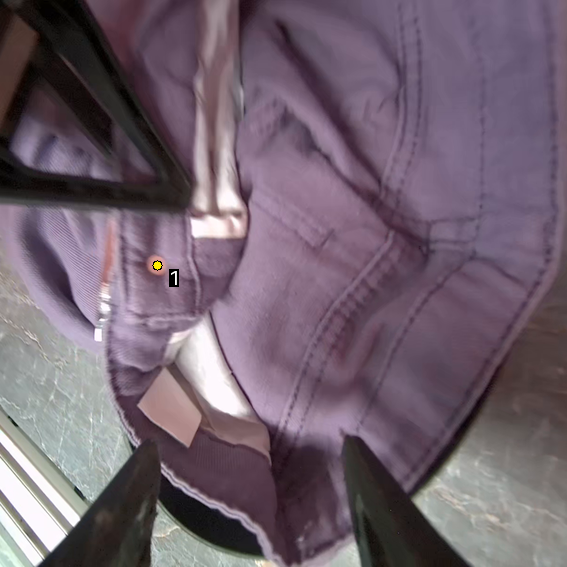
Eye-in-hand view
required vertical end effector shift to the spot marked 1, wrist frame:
Up by 1.2 inches
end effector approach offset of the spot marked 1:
2.5 inches
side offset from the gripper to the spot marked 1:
Left by 1.6 inches
